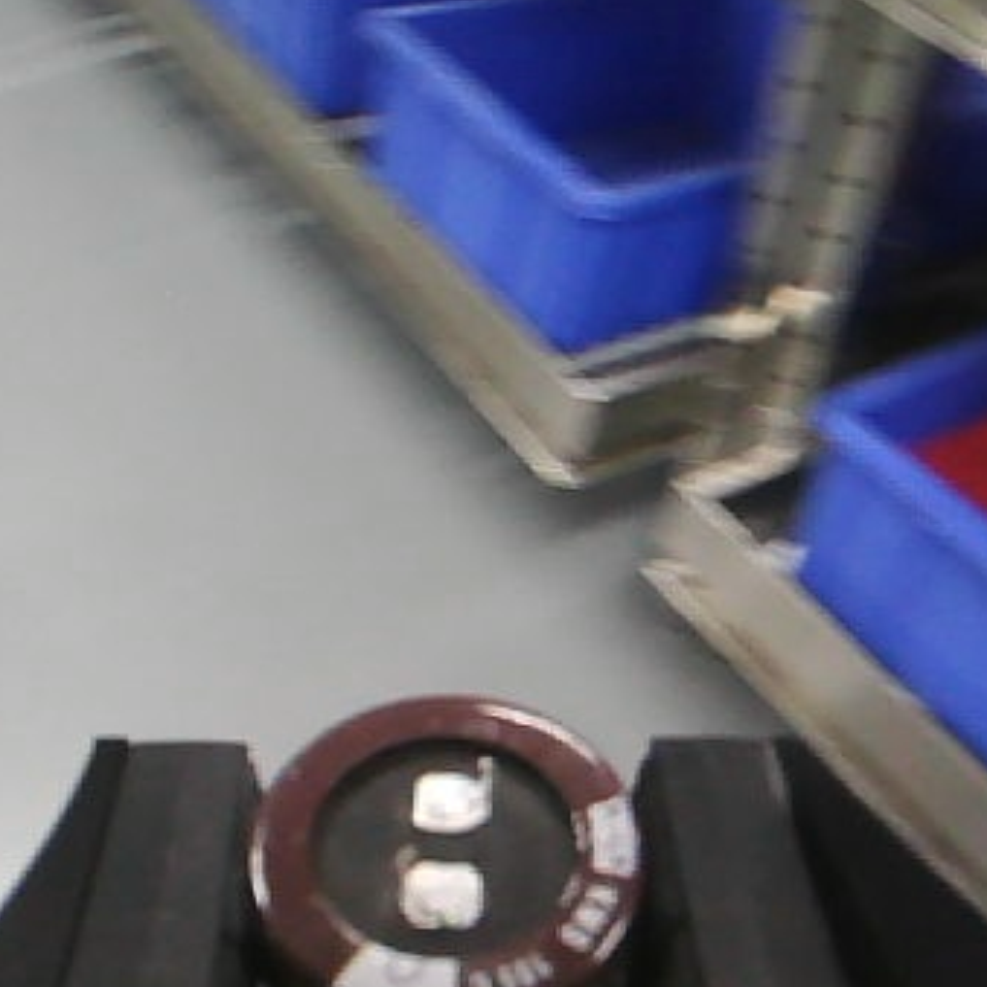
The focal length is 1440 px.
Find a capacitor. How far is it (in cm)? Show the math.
Location: (446, 898)
Edges: (269, 947), (621, 947)
Size in pixels = 621 − 269 = 352 px
Physical size ≈ 2.7 cm
Distance = focal length × physical size ÷ size in pixels = 1440 × 2.7 ÷ 352 = 11.0 cm
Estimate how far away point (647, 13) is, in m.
1.42
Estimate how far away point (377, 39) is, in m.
1.25
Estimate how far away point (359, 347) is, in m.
1.70
